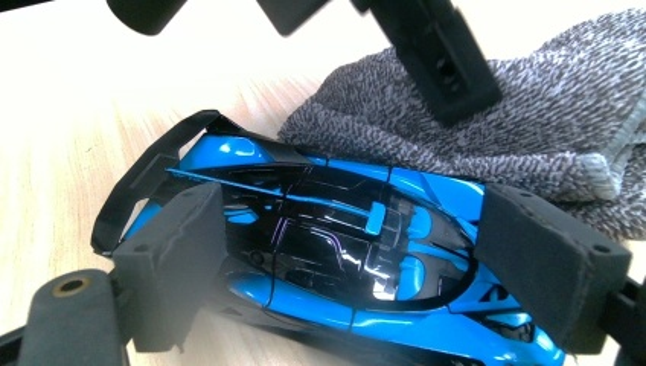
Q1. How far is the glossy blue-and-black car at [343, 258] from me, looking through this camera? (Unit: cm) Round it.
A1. ~9 cm

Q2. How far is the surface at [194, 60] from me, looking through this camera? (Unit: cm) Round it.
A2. ~23 cm

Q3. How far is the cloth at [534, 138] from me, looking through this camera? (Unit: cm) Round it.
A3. ~11 cm

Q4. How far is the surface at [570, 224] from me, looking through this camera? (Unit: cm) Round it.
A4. ~6 cm

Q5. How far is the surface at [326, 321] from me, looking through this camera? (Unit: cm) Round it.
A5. ~9 cm

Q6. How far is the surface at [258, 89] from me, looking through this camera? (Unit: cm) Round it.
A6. ~20 cm

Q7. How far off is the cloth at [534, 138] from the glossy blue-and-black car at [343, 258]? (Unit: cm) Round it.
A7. ~8 cm

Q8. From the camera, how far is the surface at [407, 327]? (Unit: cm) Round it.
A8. ~9 cm

